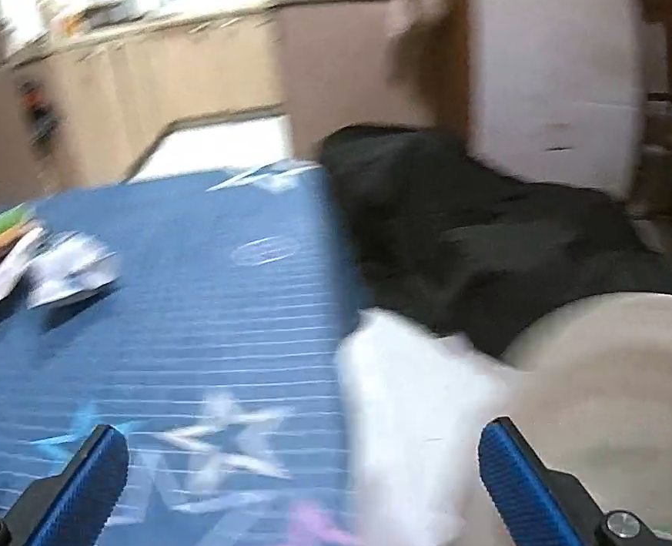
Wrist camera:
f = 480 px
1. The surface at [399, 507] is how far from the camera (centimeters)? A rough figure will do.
~72 cm
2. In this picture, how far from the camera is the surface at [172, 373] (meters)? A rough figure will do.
~0.29 m
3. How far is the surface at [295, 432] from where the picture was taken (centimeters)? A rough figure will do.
~25 cm
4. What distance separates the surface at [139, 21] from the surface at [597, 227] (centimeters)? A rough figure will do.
~279 cm
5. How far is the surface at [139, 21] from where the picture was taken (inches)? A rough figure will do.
~98 in
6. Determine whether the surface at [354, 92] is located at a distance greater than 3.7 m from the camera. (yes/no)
No
